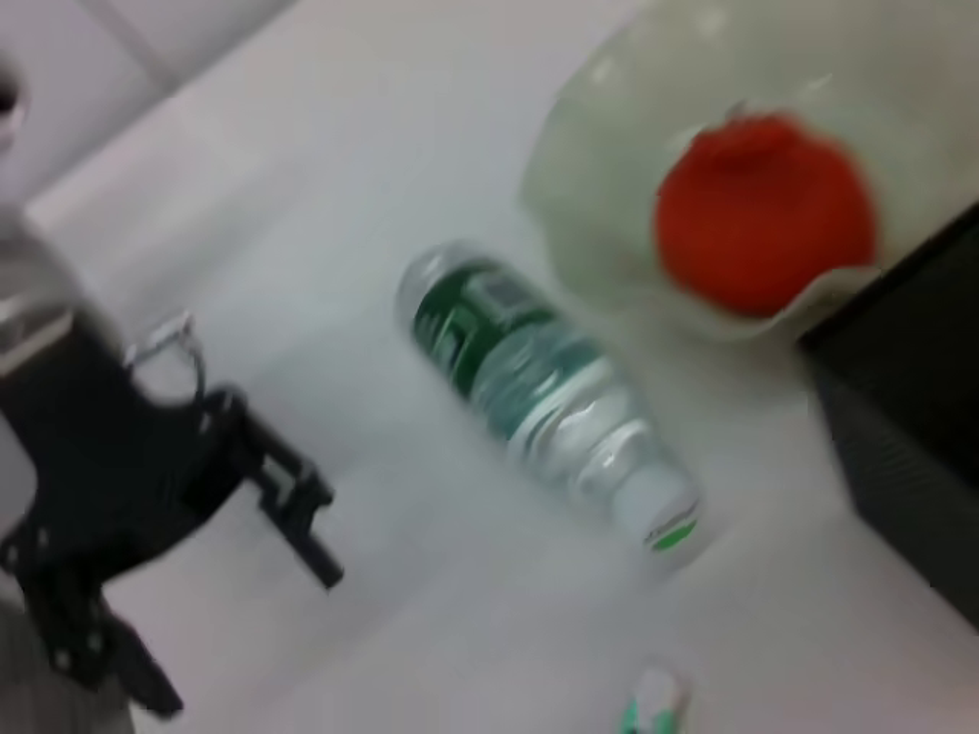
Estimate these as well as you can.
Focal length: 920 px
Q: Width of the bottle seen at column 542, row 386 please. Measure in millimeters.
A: 54 millimeters, roughly.
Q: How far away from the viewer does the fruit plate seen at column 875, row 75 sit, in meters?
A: Estimated at 0.441 meters.
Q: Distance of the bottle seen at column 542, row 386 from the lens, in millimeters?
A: That's 357 millimeters.
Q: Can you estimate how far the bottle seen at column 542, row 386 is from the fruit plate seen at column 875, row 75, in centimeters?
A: I'd say 23.2 centimeters.
